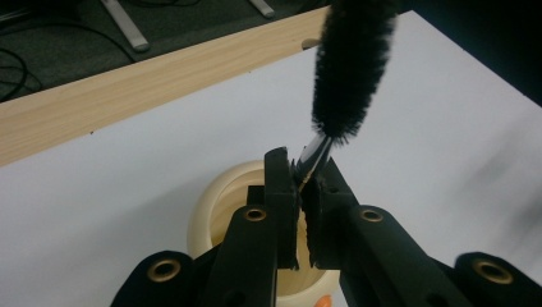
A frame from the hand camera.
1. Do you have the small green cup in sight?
No
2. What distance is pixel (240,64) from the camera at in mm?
403
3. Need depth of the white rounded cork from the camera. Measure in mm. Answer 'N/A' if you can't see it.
N/A
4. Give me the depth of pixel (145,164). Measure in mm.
274
